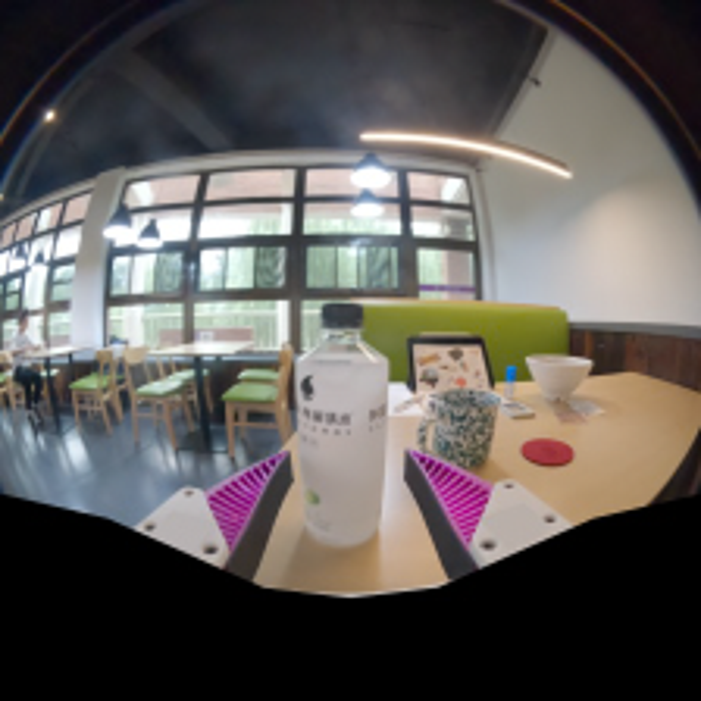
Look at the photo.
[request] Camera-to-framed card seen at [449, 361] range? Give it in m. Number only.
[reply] 0.7
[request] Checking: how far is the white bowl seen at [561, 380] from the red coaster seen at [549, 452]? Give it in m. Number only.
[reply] 0.3
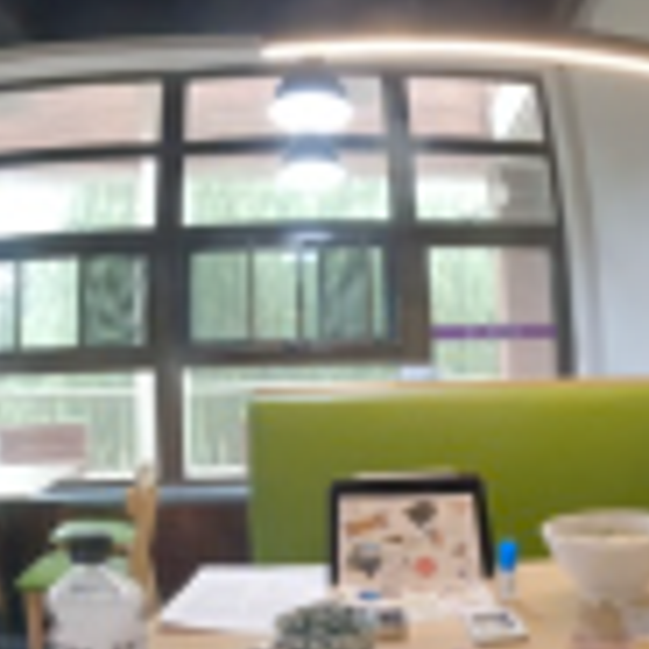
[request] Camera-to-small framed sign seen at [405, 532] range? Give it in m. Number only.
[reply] 0.9
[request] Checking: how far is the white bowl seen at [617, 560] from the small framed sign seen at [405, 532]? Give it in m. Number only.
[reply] 0.3
